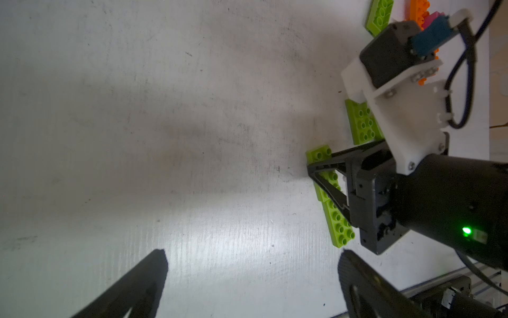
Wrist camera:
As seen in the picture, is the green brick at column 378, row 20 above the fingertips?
yes
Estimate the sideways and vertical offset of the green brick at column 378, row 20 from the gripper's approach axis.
right 7.6 inches and up 5.6 inches
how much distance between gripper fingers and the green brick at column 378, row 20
14.2 inches
